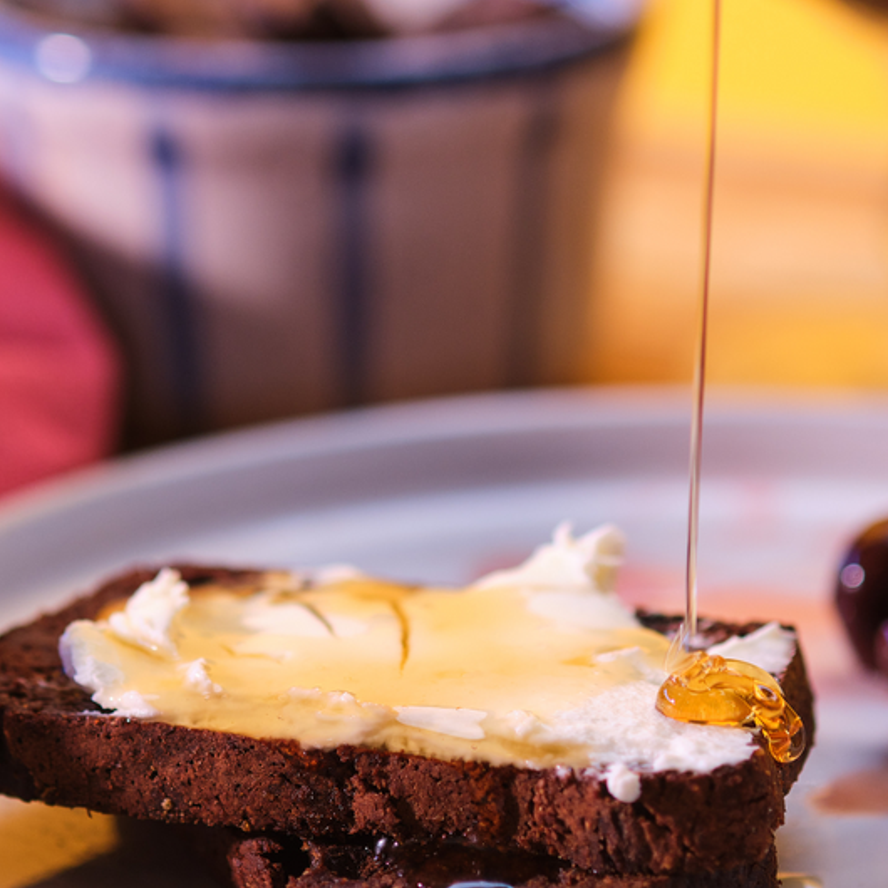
At what distance from the camera does the honey droplet at (733, 702) appear? (Unit: mm) Reply in plain English.

It's 283 mm away.

At what distance from the camera does pixel (332, 867) appear? (Unit: mm) Reply in plain English.

It's 282 mm away.

At what distance from the camera does pixel (406, 795) appear? (Unit: mm) Reply in plain English.

It's 280 mm away.

At what distance from the camera does pixel (835, 882) appear? (Unit: mm) Reply in plain English.

It's 299 mm away.

At what distance from the camera does pixel (734, 744) appear? (Unit: mm) Reply in plain English.

It's 278 mm away.

Length of the straight line joining the honey droplet at (733, 702) and pixel (406, 795)? (Unit: mm) Reply in plain English.

They're about 38 mm apart.

What distance is there between pixel (734, 744) and pixel (332, 867)? (Unit: mm) Reply in plain English.

The distance is about 47 mm.

